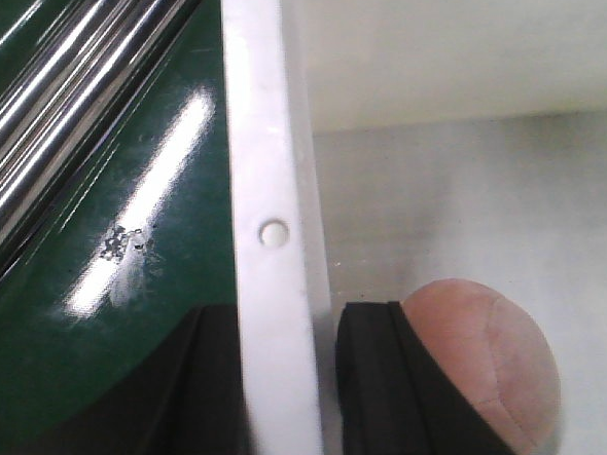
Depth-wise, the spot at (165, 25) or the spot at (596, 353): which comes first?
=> the spot at (596, 353)
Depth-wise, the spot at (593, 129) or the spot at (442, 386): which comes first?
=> the spot at (442, 386)
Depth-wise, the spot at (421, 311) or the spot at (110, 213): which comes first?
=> the spot at (421, 311)
